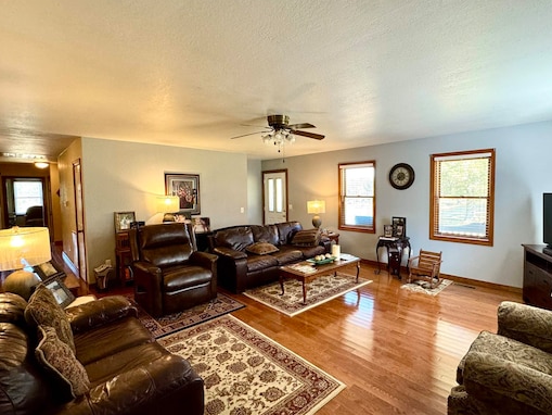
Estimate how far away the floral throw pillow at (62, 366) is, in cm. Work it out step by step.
Edge pixels: (37, 331), (89, 390)
True size ≈ 35.1 cm
Apparent size = √((89 − 37)² + (390 − 331)²) = 79 px
Focal length ≈ 280 px
Depth = focal length × true size / apparent size = 280 × 35.1 / 79 = 124.4 cm
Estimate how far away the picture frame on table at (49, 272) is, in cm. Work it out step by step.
Edge pixels: (34, 273), (63, 270)
True size ≈ 28.7 cm
Apparent size = √((63 − 34)² + (273 − 270)²) = 29 px
Depth = focal length × true size / apparent size = 280 × 28.7 / 29 = 277.1 cm
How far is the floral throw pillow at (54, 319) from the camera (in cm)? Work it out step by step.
Edge pixels: (31, 295), (74, 352)
True size ≈ 42.2 cm
Apparent size = √((74 − 31)² + (352 − 295)²) = 71 px
Depth = focal length × true size / apparent size = 280 × 42.2 / 71 = 166.4 cm
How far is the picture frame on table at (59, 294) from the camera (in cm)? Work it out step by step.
Edge pixels: (50, 278), (69, 305)
True size ≈ 30.5 cm
Apparent size = √((69 − 50)² + (305 − 278)²) = 33 px
Depth = focal length × true size / apparent size = 280 × 30.5 / 33 = 258.8 cm
